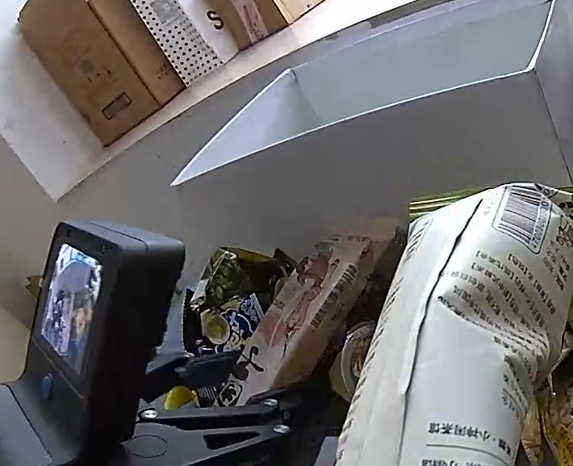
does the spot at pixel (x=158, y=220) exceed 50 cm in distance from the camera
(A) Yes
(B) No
A
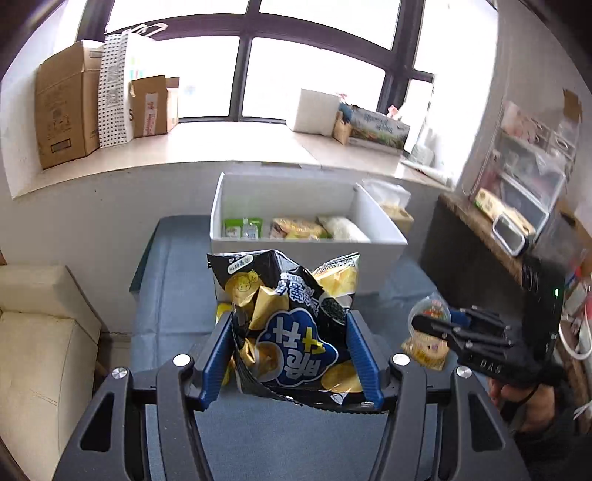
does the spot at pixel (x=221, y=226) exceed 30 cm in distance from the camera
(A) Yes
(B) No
A
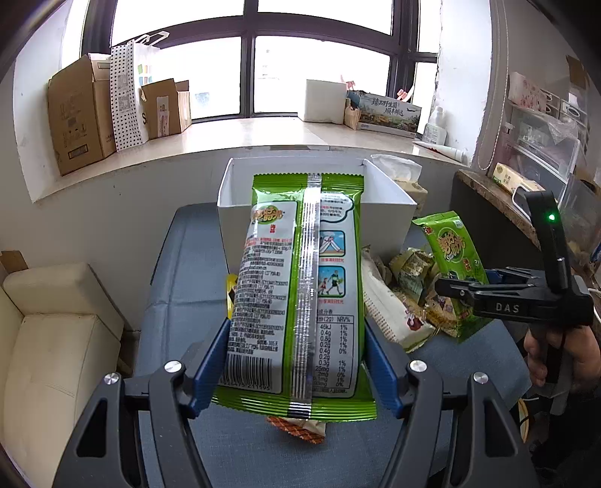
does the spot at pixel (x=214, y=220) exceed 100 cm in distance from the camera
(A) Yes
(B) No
B
